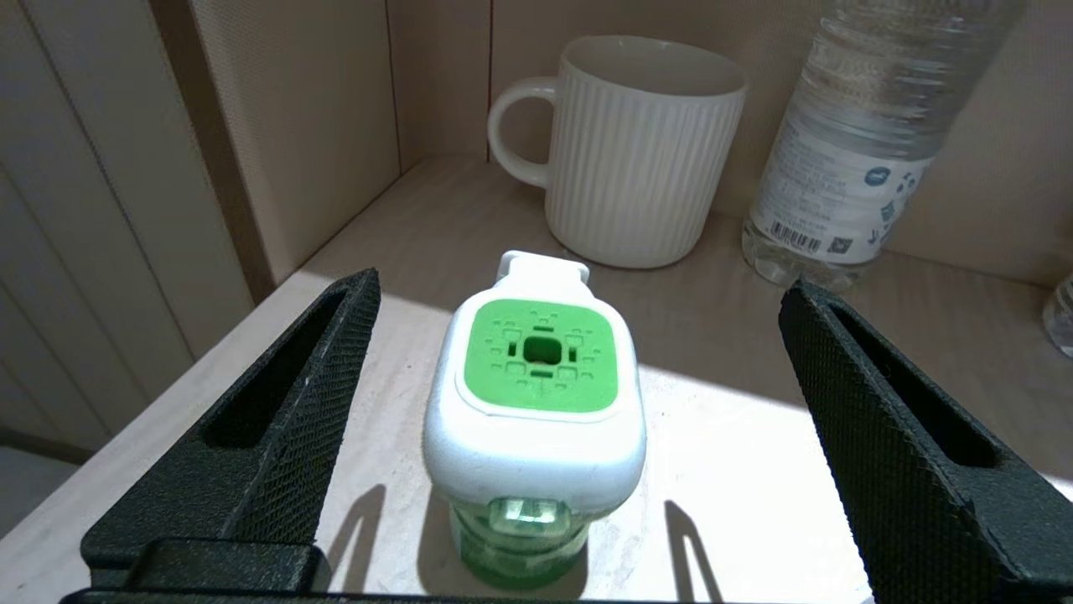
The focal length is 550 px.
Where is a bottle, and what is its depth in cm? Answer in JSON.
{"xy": [903, 51], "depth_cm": 21.0}
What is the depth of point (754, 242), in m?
0.294
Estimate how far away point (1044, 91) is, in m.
0.261
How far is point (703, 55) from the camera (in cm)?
28.8
